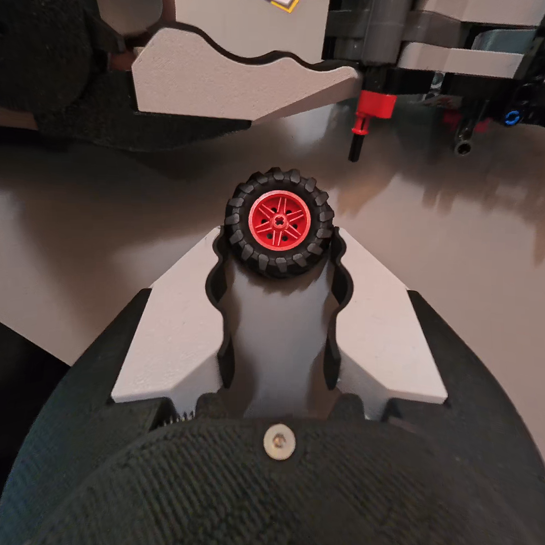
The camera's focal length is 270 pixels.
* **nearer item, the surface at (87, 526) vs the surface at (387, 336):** The surface at (87, 526)
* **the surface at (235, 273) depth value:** 15.3 cm
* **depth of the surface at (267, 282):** 15.3 cm
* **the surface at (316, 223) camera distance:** 13.0 cm
